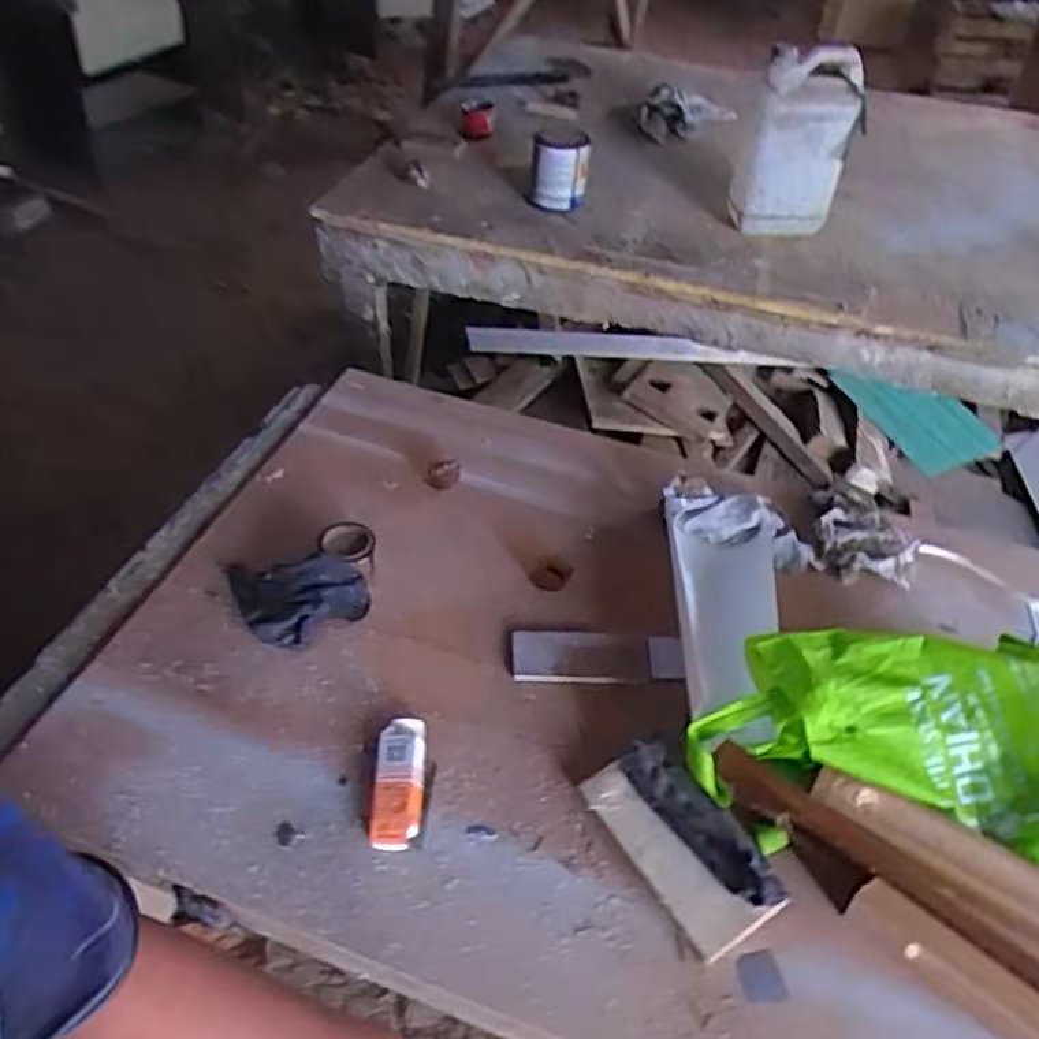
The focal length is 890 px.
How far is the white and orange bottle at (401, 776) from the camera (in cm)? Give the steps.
Edges: (406, 717), (392, 851)
Physical size: about 14.2 cm
Size in pixels = sqrt((406 - 392)^2 + (851 - 717)^2) = 135 px
Depth = focal length * physical size / size in pixels = 890 * 14.2 / 135 = 93.6 cm
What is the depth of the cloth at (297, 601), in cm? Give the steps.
Edges: (236, 608), (371, 593)
Physical size: about 17.1 cm
Size in pixels = sqrt((371 - 236)^2 + (608 - 593)^2) = 136 px
Depth = focal length * physical size / size in pixels = 890 * 17.1 / 136 = 111.9 cm
